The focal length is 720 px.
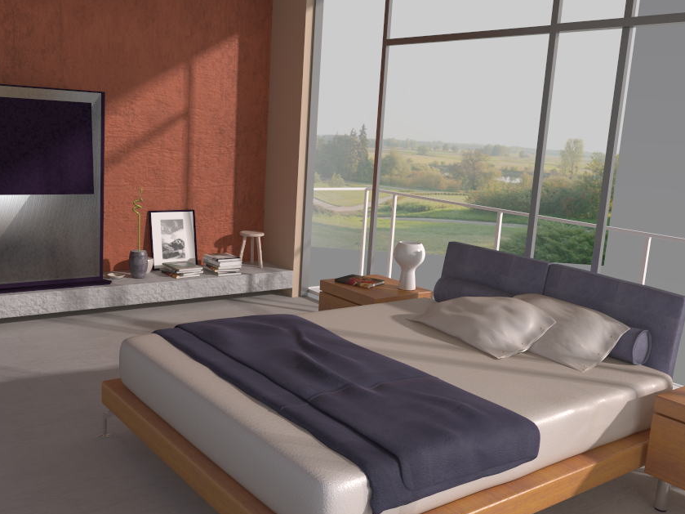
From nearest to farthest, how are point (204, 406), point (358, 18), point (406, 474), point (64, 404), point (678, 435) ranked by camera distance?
point (406, 474), point (204, 406), point (678, 435), point (64, 404), point (358, 18)

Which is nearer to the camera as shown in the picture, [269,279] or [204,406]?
[204,406]

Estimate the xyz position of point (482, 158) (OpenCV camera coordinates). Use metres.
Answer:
(4.55, -3.17, 23.59)

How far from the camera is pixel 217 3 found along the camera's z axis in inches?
267

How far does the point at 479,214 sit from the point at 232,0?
18.0 m

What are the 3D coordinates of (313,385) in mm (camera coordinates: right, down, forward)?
(-126, 549, 3086)

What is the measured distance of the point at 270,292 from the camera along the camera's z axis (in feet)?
24.0

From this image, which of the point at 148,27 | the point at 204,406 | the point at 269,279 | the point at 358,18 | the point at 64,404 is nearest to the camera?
the point at 204,406

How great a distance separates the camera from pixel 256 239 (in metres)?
7.13

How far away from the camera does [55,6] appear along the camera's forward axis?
5.91m

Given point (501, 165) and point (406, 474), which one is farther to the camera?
point (501, 165)

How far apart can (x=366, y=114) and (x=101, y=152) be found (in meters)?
18.1

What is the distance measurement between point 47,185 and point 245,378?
11.0 ft

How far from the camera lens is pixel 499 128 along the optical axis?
76.8ft

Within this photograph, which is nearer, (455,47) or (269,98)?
(269,98)

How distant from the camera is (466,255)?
16.0 feet

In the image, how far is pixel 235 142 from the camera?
23.4 ft

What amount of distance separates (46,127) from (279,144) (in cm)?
229

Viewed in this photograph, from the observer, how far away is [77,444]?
3722 millimetres

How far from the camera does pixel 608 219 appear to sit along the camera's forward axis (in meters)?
23.8

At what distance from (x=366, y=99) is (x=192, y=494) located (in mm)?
21063

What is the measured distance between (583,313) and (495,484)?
139cm

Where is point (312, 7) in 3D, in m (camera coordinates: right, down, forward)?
(-0.28, -2.30, 6.74)
